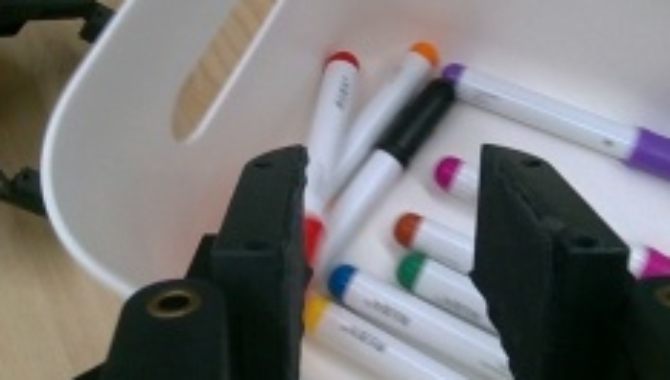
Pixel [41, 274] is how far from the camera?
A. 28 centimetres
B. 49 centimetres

A

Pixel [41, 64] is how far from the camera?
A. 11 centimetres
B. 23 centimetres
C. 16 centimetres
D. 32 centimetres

D

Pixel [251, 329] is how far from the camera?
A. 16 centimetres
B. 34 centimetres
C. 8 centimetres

C

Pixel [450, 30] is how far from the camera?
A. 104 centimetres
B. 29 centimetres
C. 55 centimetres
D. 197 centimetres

B

